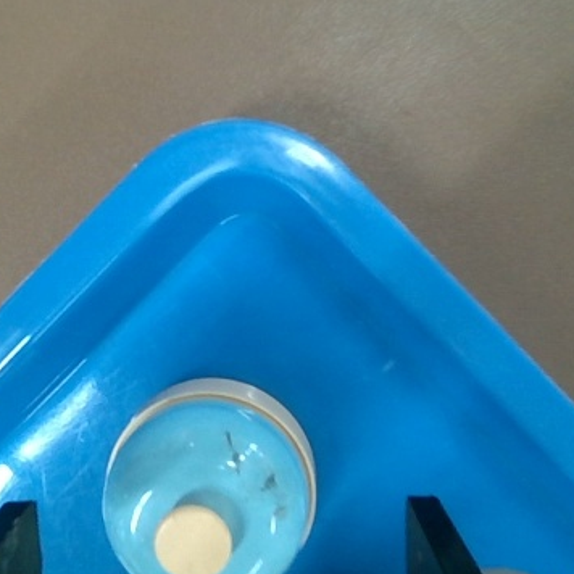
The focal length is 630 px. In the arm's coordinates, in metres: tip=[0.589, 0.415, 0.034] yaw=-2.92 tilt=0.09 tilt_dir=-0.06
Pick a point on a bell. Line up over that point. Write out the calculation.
Bell: at (208, 495)
Where the gripper would land: (222, 510)
Error right in the image: about -0.003 m
Error up in the image: about 0.006 m
Image right, in the arm's axes = (cos(yaw), sin(yaw)) = (cos(-2.92), sin(-2.92)) = (-0.976, -0.220)
Image up, in the arm's axes = (-sin(yaw), cos(yaw)) = (0.220, -0.976)
Move = error right * image right + error up * image up = -0.003 * (-0.976, -0.220) + 0.006 * (0.220, -0.976) = (0.004, -0.005) m
Target = tip + move = (0.589, 0.415) + (0.004, -0.005) = (0.593, 0.410) m
Length of the move = sqrt(0.004^2 + (-0.005)^2) = 0.006 m
Already lined up (within 0.02 m)? 0.006 < 0.02, so yes
